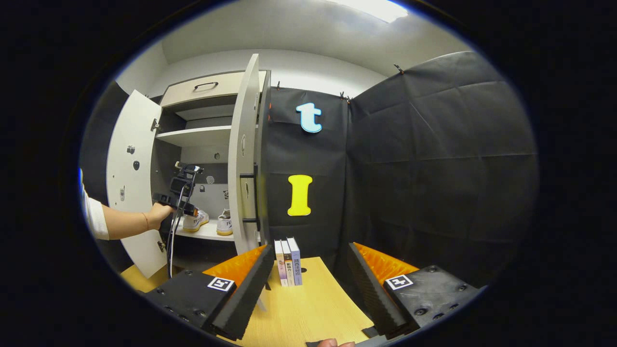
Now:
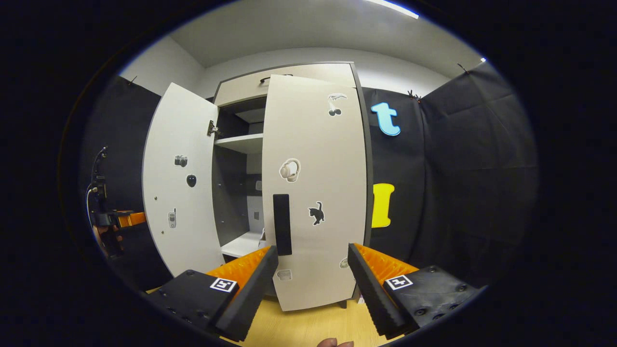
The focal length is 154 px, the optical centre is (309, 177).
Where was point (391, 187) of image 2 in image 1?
[309, 178]
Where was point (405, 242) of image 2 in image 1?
[330, 231]
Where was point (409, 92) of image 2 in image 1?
[341, 94]
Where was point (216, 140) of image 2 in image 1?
[156, 135]
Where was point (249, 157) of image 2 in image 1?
[184, 150]
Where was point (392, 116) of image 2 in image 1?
[316, 115]
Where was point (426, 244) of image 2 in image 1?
[351, 233]
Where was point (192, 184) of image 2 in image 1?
[136, 168]
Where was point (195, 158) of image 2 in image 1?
[140, 148]
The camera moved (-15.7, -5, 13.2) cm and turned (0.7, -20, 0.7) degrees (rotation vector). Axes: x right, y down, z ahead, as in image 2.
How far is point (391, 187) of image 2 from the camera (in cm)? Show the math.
Match in image 1: (309, 178)
Lens distortion: too large to triangulate
Estimated depth ~ 89.3 cm
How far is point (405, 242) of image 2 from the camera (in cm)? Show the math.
Match in image 1: (330, 231)
Lens distortion: too large to triangulate
Estimated depth ~ 88.8 cm
